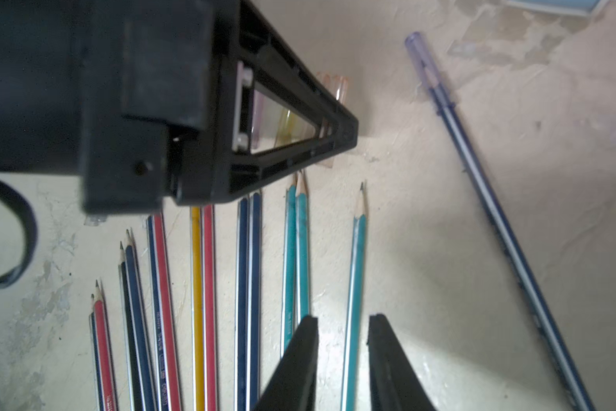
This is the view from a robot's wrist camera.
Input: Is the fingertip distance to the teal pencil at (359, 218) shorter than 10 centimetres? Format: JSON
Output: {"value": true}
